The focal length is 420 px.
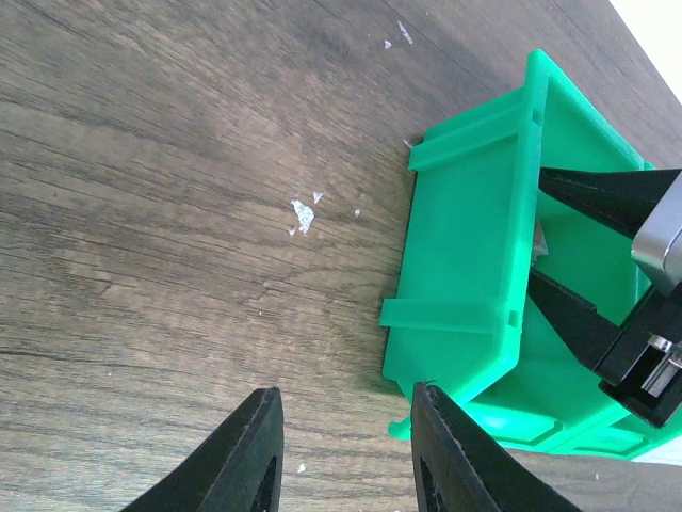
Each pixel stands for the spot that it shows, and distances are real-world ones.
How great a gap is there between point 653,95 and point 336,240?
513mm

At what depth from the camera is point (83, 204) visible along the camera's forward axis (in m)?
0.147

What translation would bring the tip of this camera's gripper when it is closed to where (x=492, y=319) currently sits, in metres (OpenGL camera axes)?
(0.057, 0.011, -0.068)

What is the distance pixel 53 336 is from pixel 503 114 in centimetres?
20.1

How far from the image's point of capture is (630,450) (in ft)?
0.955

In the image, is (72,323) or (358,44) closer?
(72,323)

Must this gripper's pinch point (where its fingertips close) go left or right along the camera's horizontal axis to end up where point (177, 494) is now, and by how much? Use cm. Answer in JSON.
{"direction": "left", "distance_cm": 2.3}

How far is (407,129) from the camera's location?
24.6 centimetres

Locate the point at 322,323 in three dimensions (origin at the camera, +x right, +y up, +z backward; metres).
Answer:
(-0.011, -0.031, -0.201)

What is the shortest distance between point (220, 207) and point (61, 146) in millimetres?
59

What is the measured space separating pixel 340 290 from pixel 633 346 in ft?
0.410

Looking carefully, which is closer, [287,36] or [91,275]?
[91,275]

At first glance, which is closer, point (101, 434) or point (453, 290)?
point (101, 434)

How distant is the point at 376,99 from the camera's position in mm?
234

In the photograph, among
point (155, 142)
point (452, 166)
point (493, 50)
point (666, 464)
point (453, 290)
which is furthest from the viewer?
point (666, 464)

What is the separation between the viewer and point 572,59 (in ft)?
1.253

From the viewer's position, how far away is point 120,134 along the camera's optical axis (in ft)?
0.512

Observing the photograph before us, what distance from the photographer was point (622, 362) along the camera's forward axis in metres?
0.158

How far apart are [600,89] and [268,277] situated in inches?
16.02

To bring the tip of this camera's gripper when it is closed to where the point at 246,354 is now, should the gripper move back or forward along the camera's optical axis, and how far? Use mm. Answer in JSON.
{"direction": "forward", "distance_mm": 83}

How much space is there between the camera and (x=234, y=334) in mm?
176

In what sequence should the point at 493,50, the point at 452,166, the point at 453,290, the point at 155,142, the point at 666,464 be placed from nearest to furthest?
the point at 155,142, the point at 453,290, the point at 452,166, the point at 493,50, the point at 666,464

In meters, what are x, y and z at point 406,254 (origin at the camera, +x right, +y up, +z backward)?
(0.034, 0.003, -0.231)

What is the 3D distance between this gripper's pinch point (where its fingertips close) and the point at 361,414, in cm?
12.4

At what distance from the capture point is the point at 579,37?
39.3cm

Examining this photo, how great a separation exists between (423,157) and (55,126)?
6.69 inches

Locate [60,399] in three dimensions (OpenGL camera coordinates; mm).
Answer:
(-96, -47, -139)
